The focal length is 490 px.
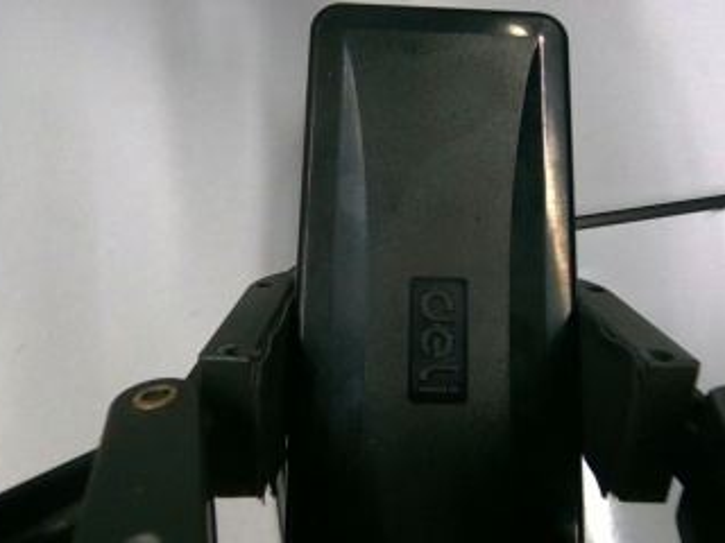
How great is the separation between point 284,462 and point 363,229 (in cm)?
3.8

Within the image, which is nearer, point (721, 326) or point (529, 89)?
point (529, 89)

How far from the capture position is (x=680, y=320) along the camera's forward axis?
11.3cm

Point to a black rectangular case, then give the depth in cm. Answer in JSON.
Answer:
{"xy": [438, 227], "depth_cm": 7.8}

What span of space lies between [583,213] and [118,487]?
112mm

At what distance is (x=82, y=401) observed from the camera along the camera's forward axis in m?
0.111

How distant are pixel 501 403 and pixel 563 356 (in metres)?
0.012

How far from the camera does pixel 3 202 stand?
0.385 ft

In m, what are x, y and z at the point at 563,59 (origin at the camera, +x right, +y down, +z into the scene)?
(0.033, -0.035, 0.081)

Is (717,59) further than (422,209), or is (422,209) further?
(717,59)

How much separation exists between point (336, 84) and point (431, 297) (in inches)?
1.50

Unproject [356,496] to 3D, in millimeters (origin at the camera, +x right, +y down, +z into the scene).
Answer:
(-1, 33, 73)

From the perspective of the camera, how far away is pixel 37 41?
12.4 centimetres

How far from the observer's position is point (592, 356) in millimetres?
72

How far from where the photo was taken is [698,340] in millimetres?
113

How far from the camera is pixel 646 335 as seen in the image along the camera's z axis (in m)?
0.068

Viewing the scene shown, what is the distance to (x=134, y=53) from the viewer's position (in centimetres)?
12.3
